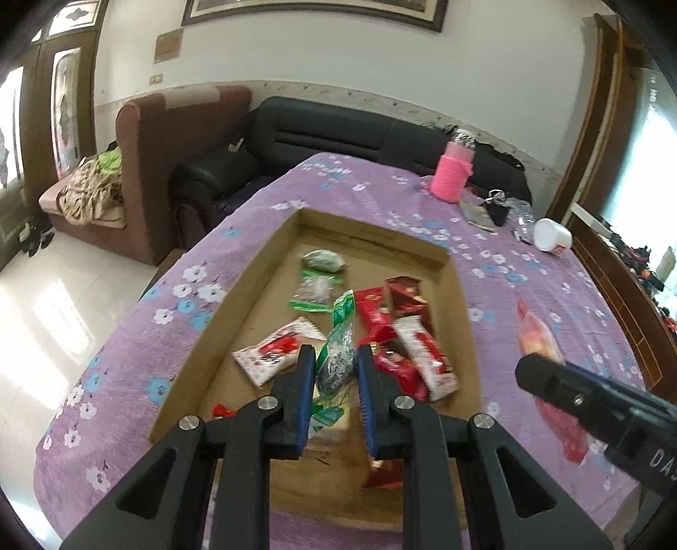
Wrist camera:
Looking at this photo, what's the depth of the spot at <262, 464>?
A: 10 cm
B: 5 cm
B

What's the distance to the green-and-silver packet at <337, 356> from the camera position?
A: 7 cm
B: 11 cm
B

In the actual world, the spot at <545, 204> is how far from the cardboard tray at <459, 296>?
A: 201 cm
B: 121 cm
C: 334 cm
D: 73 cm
A

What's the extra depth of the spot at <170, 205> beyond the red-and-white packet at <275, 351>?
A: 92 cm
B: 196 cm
A

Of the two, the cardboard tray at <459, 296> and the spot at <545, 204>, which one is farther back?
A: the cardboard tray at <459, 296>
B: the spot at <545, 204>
B

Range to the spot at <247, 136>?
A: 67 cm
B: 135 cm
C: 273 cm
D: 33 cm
B

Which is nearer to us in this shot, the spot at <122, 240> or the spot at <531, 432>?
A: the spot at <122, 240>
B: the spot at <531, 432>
B

